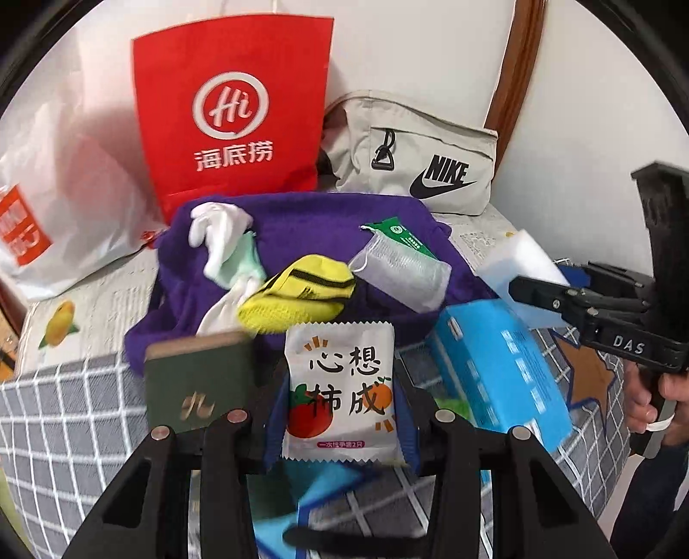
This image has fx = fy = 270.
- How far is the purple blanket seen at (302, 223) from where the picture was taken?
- 331mm
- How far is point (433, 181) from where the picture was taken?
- 361mm
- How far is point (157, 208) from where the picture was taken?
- 289mm
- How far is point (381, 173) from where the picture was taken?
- 342mm
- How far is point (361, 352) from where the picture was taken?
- 111mm
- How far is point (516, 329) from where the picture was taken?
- 199mm
